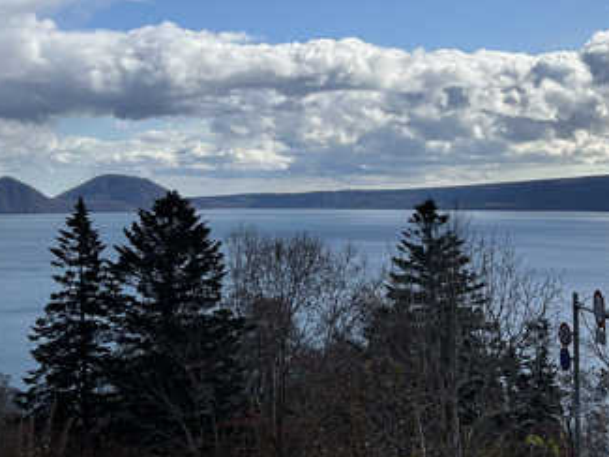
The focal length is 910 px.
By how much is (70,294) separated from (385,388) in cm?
1486

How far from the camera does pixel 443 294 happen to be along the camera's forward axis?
33238mm

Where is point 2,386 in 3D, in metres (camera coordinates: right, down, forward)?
(-14.52, 7.47, 47.17)

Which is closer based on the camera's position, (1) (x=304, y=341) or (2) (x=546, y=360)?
(2) (x=546, y=360)

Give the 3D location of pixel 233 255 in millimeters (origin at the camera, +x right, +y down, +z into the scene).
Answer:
(-3442, 1247, 46162)

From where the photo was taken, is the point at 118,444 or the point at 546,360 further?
the point at 118,444

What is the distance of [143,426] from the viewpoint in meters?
33.0

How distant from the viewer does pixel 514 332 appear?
99.3 feet

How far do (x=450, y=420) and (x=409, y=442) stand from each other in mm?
4649

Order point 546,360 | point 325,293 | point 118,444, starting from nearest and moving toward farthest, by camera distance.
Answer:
1. point 546,360
2. point 118,444
3. point 325,293

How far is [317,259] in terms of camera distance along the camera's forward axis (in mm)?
42084

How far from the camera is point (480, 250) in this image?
117ft

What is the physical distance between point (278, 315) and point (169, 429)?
19.2 ft

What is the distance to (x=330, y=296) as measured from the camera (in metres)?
40.7

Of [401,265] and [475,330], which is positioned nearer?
[475,330]

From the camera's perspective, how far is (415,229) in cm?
3605

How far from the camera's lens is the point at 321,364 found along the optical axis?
33393 millimetres

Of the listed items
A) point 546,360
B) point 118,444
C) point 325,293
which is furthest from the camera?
point 325,293

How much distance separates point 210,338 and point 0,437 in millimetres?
9362

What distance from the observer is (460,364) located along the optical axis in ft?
92.6

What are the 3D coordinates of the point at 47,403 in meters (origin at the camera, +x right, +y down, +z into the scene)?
(-8.93, 6.01, 34.10)

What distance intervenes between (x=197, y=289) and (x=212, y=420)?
4.55 metres

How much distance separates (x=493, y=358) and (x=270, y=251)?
16.2 metres
